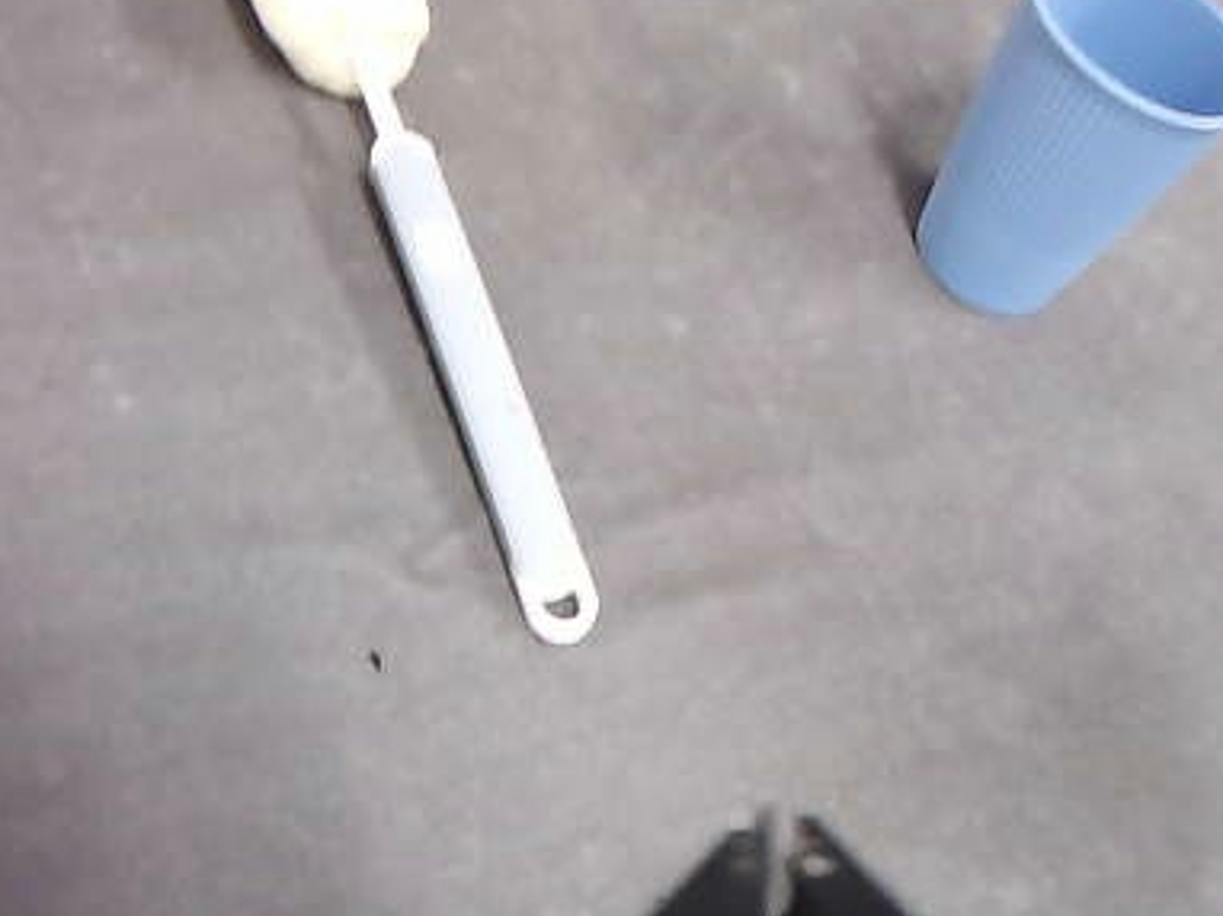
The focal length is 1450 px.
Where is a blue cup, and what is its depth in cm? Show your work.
Location: (1086, 104)
Edge pixels: (996, 59), (1145, 209)
Size in the image = sqrt((1145 - 996)^2 + (209 - 59)^2) = 211 px
Actual size ≈ 6.8 cm
Depth = focal length * actual size / size in the image = 1450 * 6.8 / 211 = 46.7 cm
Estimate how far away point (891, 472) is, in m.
0.47
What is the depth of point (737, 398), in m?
0.46
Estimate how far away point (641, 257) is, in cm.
47.5
